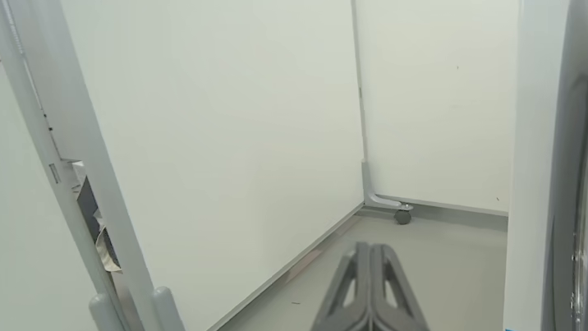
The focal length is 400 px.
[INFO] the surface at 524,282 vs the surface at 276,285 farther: the surface at 276,285
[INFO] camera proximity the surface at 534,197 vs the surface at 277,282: the surface at 534,197
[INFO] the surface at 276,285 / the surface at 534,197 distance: 71 cm
